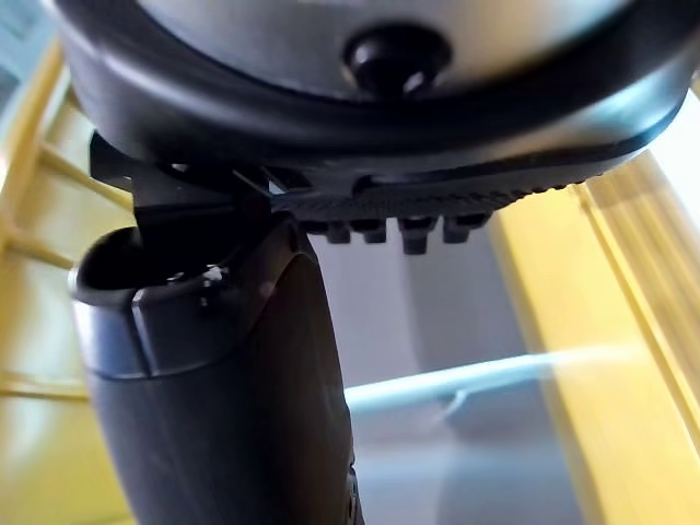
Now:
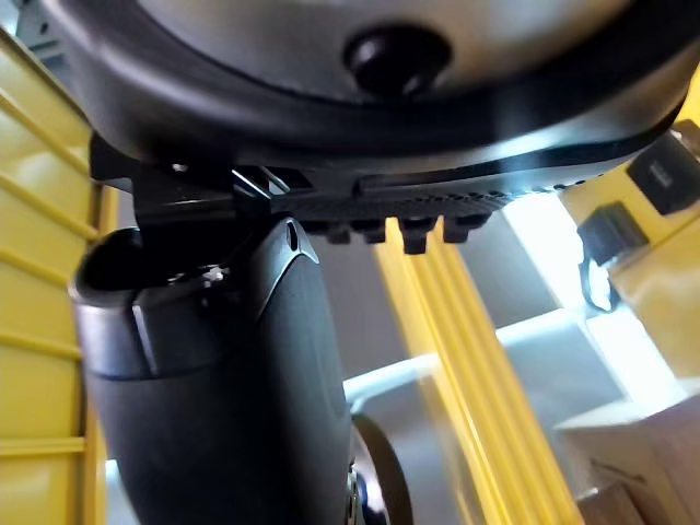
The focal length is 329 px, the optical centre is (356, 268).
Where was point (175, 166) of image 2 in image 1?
on the gripper
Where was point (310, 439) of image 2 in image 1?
on the gripper
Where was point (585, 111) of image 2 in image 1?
on the gripper
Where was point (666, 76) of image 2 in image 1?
on the gripper
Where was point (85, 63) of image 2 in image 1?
on the gripper
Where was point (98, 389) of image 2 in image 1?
on the gripper
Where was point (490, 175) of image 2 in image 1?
on the gripper
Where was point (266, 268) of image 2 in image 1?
on the gripper
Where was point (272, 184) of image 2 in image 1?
on the gripper
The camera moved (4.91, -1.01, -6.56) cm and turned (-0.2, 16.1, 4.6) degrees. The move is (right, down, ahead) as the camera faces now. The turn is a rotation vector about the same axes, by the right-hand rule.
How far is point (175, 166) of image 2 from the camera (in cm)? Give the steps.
Match in image 1: it moves with the camera, so can't triangulate
Depth ≈ 5.9 cm
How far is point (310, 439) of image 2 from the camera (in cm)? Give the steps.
Match in image 1: it moves with the camera, so can't triangulate
Depth ≈ 6.2 cm
